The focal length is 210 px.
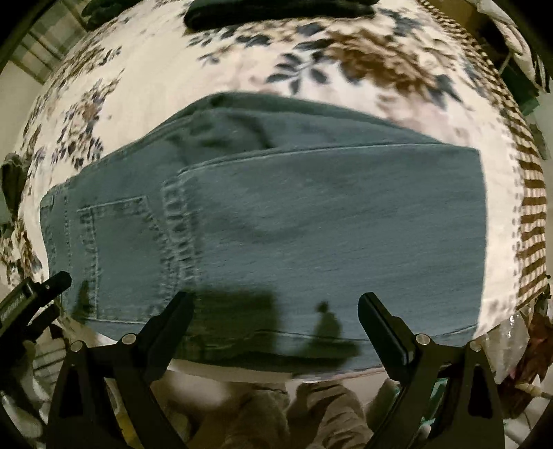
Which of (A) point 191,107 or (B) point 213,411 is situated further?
(B) point 213,411

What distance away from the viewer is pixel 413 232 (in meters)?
0.150

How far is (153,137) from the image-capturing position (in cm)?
16.6

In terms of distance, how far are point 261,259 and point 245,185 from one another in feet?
0.190

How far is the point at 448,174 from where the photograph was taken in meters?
0.148

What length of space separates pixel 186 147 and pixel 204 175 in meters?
0.034

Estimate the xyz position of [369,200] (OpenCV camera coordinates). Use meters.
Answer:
(0.072, -0.026, 0.154)

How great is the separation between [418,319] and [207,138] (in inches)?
9.31

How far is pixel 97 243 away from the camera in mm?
175

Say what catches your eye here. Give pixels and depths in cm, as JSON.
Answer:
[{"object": "blue jeans", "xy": [294, 221], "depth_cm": 15.8}, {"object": "floral bedspread", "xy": [155, 86], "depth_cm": 20.0}]

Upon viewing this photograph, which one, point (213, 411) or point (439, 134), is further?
point (213, 411)

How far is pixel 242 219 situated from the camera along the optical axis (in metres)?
0.160

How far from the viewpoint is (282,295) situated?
0.158 meters

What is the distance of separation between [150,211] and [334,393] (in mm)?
603

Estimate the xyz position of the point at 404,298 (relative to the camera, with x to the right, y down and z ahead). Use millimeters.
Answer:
(105, 54, 147)

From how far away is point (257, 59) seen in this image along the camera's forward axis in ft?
0.621

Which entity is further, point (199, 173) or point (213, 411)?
point (213, 411)

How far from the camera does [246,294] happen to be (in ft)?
0.524
